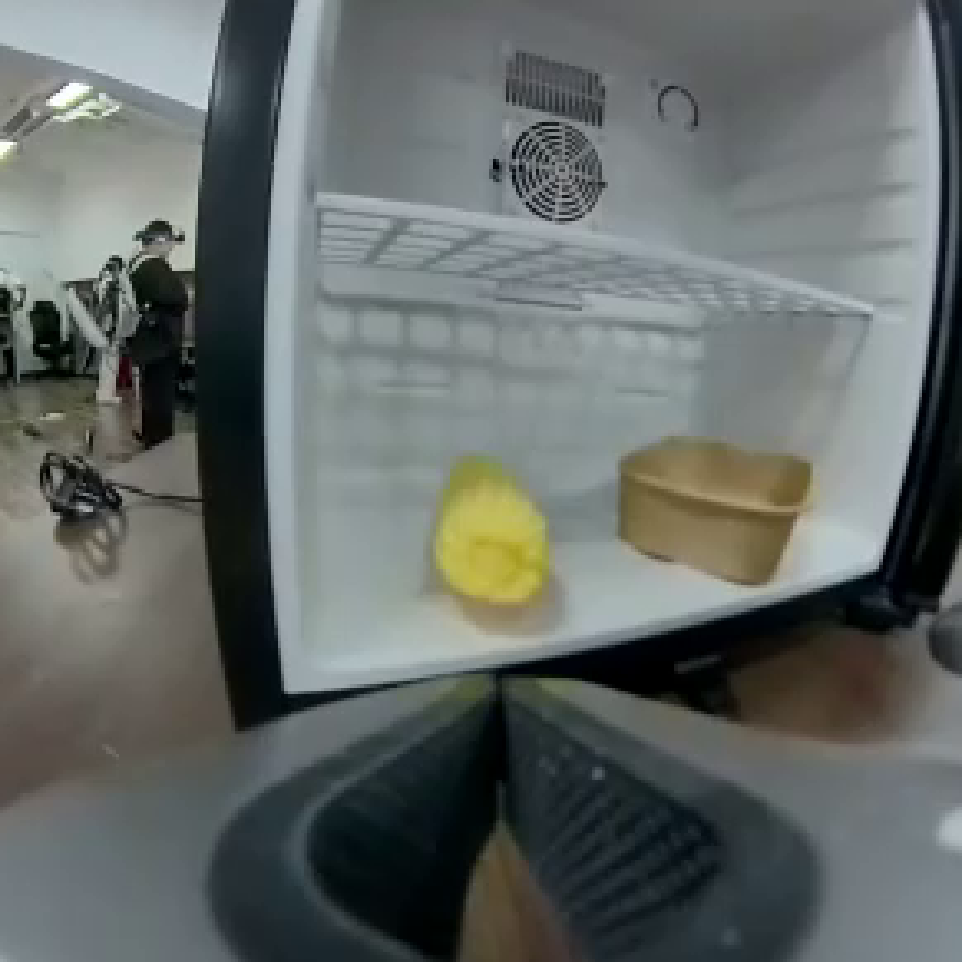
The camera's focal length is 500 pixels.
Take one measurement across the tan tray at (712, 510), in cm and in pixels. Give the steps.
Actual span ≈ 9.9 cm
Edge pixels: (618, 490), (793, 525)
Apparent span = √((793 - 618)² + (525 - 490)²) = 178 px
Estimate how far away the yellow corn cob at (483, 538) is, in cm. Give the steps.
Actual span ≈ 4.6 cm
Edge pixels: (434, 538), (547, 538)
Apparent span = 547 - 434 = 113 px
Depth = focal length · actual span / apparent span = 500 · 4.6 / 113 = 20.4 cm
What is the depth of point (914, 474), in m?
0.282
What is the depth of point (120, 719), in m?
0.190
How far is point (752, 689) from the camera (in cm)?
24.5
